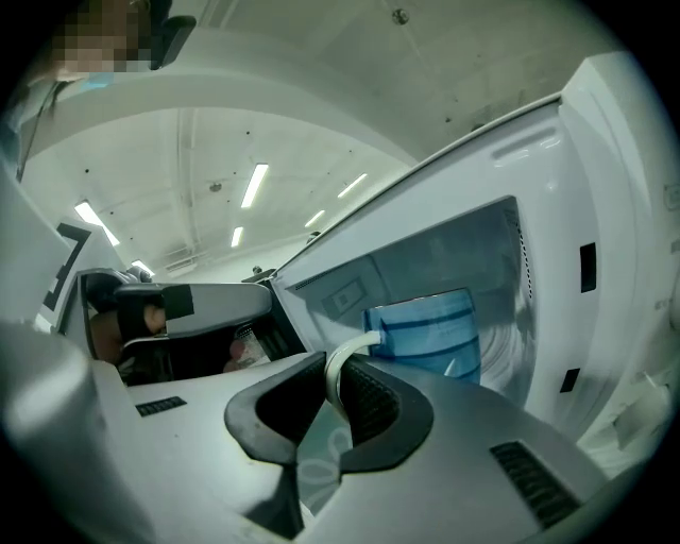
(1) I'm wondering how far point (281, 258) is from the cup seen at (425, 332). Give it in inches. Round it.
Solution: Straight line: 228 in.
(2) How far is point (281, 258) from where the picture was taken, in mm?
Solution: Estimated at 5479 mm.
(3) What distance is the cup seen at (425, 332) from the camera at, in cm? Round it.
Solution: It's 9 cm away.
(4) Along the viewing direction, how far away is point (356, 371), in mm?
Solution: It's 84 mm away.
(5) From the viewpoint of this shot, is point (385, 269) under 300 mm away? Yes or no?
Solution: no
